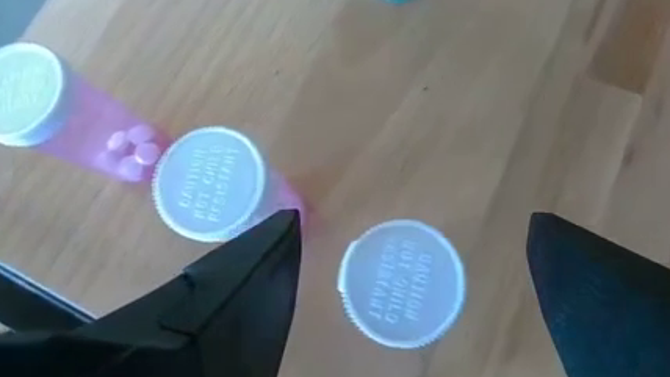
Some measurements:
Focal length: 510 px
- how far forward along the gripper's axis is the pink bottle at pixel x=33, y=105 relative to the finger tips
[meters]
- 0.026 meters forward.
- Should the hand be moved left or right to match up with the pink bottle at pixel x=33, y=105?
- Left, no doubt.
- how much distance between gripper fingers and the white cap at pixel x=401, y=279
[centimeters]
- I'd put it at 1.0 centimeters.
